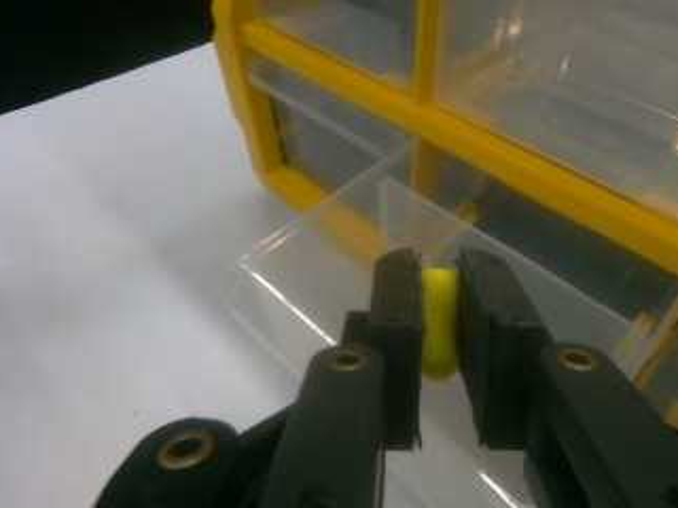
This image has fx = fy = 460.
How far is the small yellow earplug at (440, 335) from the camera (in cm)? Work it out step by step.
Actual size ≈ 2.6 cm
Endpoints: (440, 267), (440, 379)
Apparent size = 379 − 267 = 112 px
Depth = focal length × actual size / apparent size = 460 × 2.6 / 112 = 10.7 cm
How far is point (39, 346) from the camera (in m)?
0.25
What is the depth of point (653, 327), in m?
0.15
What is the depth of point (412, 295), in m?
0.09
